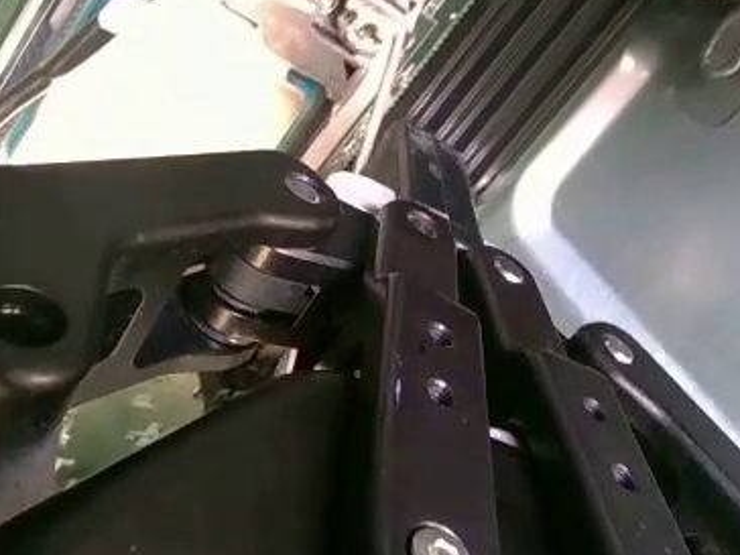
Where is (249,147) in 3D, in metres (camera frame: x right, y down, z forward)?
(-0.023, -0.025, 0.153)

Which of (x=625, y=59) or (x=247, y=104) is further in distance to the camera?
(x=625, y=59)

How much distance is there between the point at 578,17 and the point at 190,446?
134 millimetres

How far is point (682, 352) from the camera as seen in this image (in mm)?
167

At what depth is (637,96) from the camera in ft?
0.620

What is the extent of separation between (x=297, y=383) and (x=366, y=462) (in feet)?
0.050

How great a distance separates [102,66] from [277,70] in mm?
31

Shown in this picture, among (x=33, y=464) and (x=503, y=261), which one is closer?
(x=33, y=464)

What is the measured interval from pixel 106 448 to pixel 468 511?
0.156 metres

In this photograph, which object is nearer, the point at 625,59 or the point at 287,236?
the point at 287,236

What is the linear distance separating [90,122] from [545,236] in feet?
0.360

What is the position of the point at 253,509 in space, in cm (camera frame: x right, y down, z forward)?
(-1.0, 1.9, 6.8)

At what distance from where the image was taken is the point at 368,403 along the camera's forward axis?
80 millimetres

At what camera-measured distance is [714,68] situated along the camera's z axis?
0.566ft

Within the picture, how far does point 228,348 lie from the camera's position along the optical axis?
107mm

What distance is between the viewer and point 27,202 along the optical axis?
0.080 meters

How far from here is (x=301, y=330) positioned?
0.367 feet

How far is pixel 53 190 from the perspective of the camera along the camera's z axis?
8.4cm

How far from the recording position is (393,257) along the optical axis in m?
0.106

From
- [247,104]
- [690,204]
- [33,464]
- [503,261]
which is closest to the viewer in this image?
[33,464]

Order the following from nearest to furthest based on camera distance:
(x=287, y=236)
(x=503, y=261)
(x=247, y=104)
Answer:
(x=287, y=236), (x=503, y=261), (x=247, y=104)

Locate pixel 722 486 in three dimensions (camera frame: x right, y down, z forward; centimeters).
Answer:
(4.2, 2.5, 9.7)

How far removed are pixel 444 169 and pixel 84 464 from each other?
0.407ft
